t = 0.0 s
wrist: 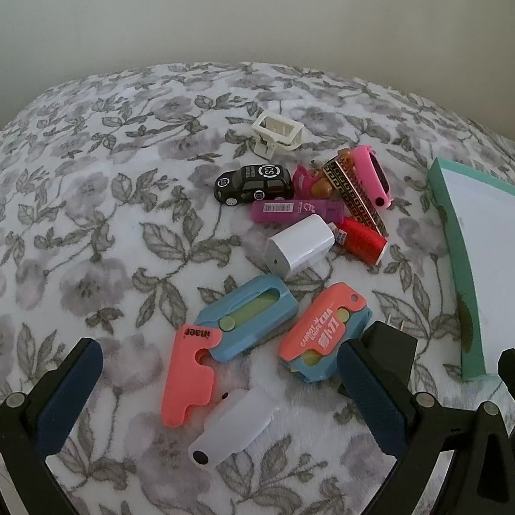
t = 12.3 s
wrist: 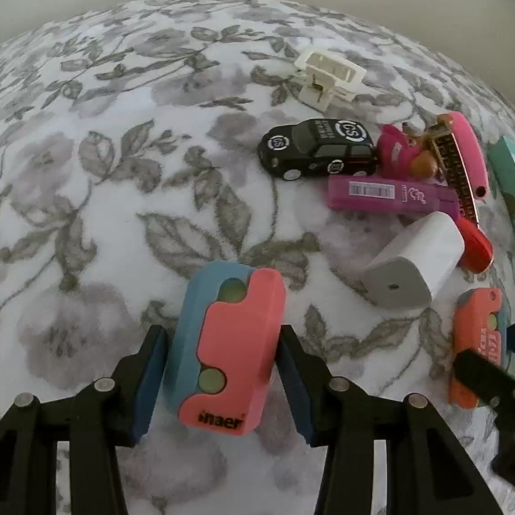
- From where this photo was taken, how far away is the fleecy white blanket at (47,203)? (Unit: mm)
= 154
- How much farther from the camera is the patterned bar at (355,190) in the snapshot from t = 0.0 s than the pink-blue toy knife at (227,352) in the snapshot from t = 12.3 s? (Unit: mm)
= 98
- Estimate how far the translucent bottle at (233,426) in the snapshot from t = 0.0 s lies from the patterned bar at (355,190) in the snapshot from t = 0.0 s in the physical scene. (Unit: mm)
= 190
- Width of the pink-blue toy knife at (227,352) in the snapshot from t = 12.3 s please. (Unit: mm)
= 42
